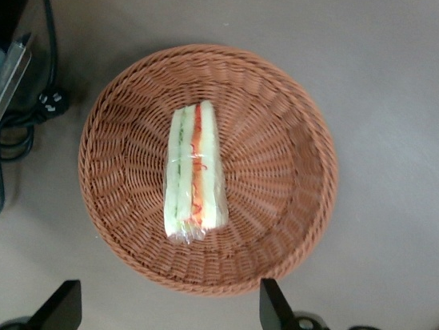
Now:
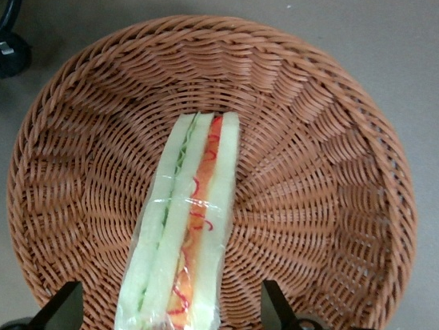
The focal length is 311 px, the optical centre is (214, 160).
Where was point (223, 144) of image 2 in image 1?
[204, 120]
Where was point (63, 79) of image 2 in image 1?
[100, 106]
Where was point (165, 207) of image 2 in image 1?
[177, 164]
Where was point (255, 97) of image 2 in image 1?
[219, 87]
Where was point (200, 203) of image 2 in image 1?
[197, 156]
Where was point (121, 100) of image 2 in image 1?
[136, 111]
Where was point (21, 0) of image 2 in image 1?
[57, 63]
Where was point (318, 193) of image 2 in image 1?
[275, 138]
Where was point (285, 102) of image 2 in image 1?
[239, 86]
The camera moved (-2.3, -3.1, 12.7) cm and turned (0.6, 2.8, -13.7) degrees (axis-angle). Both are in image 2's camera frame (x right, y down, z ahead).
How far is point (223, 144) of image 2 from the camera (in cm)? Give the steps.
Same point in image 1: (204, 120)
Lens distortion: small
Corrected for the turn = (204, 120) rotated by (-0.6, -2.8, 13.7) degrees = (198, 120)
Shift in x = 198 - 223 = -25 px
Pixels from centre = 198 - 214 = -16 px
Depth = (focal length * move right - pixels from centre * move ahead) / shift = (311 * (-2.3) - (-16) * 12.7) / (-25) = (-715.3 - (-203.2)) / (-25) = -512.1 / (-25) = 20.5 cm
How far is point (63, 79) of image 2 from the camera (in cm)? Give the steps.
Same point in image 1: (100, 106)
Lens distortion: small
Corrected for the turn = (100, 106) rotated by (-0.6, -2.8, 13.7) degrees = (99, 81)
Shift in x = 99 - 63 = 36 px
Pixels from centre = 99 - 214 = -115 px
Depth = (focal length * move right - pixels from centre * move ahead) / shift = (311 * (-2.3) - (-115) * 12.7) / 36 = (-715.3 - (-1460.5)) / 36 = 745.2 / 36 = 20.7 cm
